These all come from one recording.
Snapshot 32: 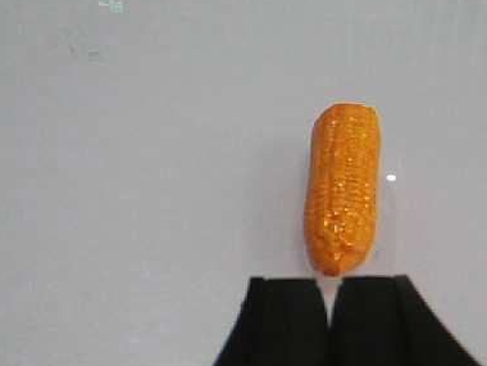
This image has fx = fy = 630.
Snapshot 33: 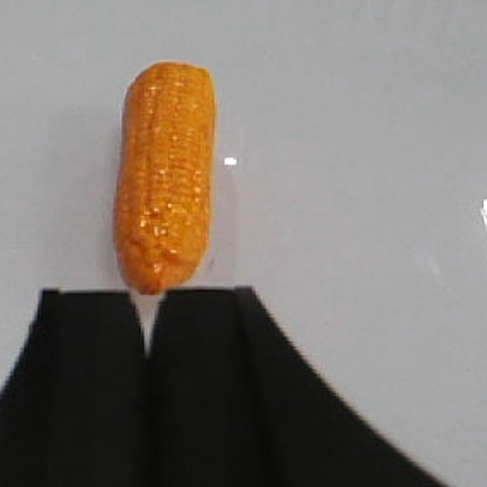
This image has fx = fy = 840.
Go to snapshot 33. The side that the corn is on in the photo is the left.
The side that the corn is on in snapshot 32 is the right.
